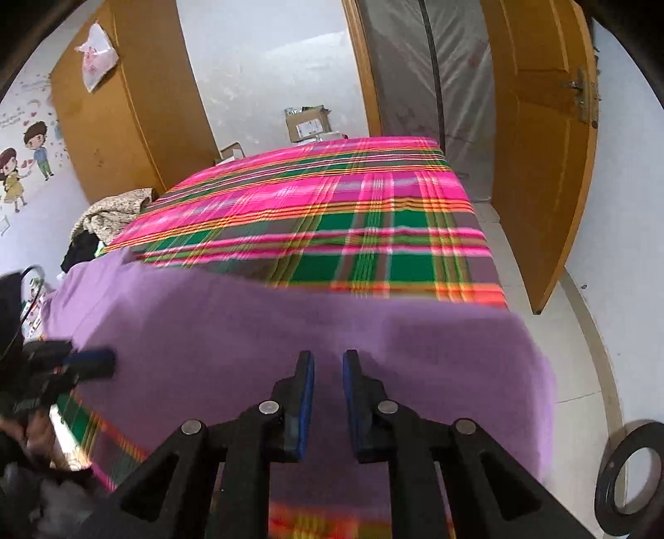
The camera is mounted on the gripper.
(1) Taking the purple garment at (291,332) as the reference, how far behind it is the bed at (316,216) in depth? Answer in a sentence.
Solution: The bed at (316,216) is 0.126 m farther back.
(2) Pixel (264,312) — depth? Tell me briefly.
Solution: Looks like 0.172 m.
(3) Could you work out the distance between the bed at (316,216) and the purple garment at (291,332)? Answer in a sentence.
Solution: They're about 0.169 m apart.
